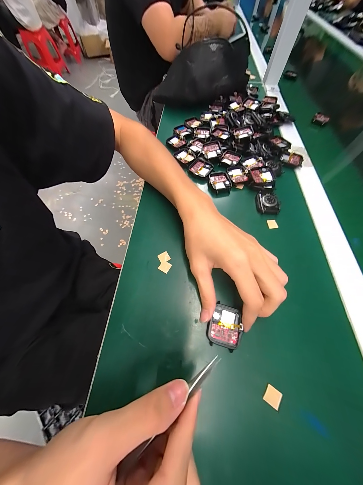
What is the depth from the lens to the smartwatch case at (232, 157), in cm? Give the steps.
Edge pixels: (222, 154), (239, 162)
True size across the view ≈ 3.8 cm
Size in the image = √((239 − 222)² + (162 − 154)²) = 19 px
Focal length ≈ 150 px
Depth = focal length × true size ÷ size in the image = 150 × 3.8 ÷ 19 = 30.0 cm
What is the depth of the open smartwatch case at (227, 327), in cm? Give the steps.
Edge pixels: (233, 308), (219, 345)
True size across the view ≈ 4.8 cm
Size in the image = √((233 − 219)² + (345 − 308)²) = 40 px
Depth = focal length × true size ÷ size in the image = 150 × 4.8 ÷ 40 = 18.0 cm
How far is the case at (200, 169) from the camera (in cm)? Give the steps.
Edge pixels: (191, 163), (209, 174)
True size across the view ≈ 4.2 cm
Size in the image = √((209 − 191)² + (174 − 163)²) = 21 px
Depth = focal length × true size ÷ size in the image = 150 × 4.2 ÷ 21 = 30.0 cm
